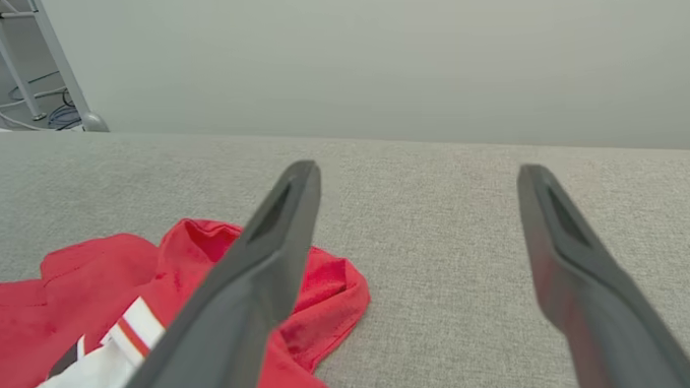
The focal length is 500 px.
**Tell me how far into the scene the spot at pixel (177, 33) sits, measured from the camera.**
28.5 inches

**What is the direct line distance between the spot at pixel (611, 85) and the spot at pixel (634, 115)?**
2.1 inches

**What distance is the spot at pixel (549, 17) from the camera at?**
21.4 inches

